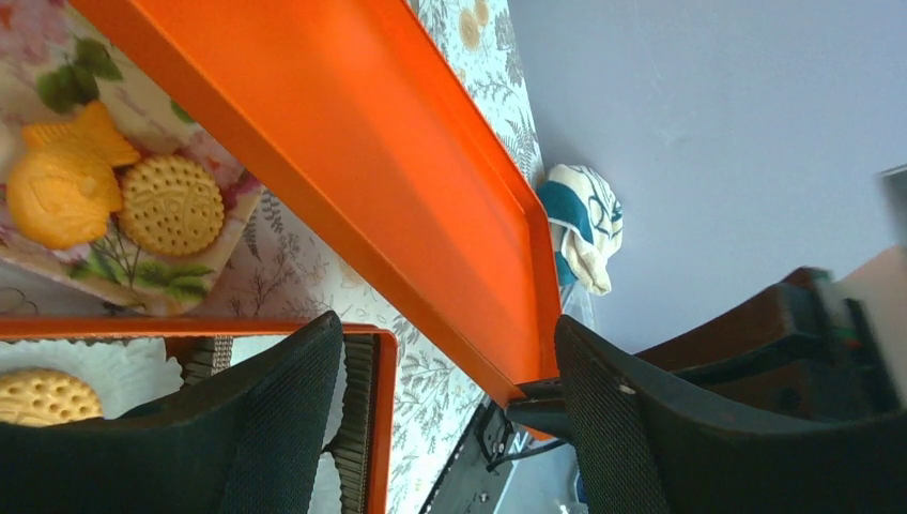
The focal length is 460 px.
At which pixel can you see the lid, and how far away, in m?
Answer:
column 354, row 139, 0.202 m
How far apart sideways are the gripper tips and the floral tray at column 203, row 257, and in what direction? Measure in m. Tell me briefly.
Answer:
For the floral tray at column 203, row 257: 0.128 m left.
